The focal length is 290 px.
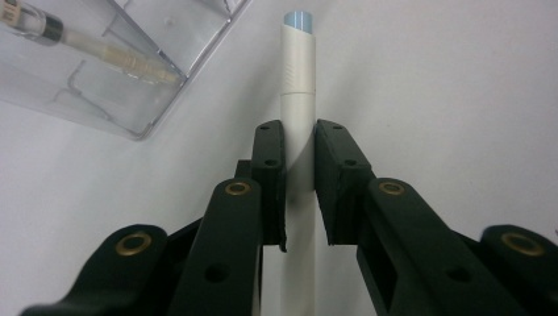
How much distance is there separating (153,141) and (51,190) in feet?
0.204

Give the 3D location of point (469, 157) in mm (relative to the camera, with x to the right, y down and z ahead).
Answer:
(95, 0, 142)

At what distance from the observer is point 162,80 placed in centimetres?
13.8

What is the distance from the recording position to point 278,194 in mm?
78

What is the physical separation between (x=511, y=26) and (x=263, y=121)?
137 mm

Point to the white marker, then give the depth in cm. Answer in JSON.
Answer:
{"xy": [299, 98], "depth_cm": 9.0}

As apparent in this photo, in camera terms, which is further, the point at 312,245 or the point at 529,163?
the point at 529,163

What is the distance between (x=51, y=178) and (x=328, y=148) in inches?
6.16

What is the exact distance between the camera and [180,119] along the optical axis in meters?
0.154

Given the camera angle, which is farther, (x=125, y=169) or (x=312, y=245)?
(x=125, y=169)

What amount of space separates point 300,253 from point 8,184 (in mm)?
170

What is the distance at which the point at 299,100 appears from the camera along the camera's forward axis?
9.1 cm

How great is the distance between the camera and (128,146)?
154mm

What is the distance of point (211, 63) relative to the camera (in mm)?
156

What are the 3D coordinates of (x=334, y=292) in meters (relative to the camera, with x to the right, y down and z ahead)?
(0.027, 0.066, 0.140)

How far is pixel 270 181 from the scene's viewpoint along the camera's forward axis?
0.254ft

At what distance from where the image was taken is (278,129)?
9.8 centimetres

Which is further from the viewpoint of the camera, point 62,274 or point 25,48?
point 62,274
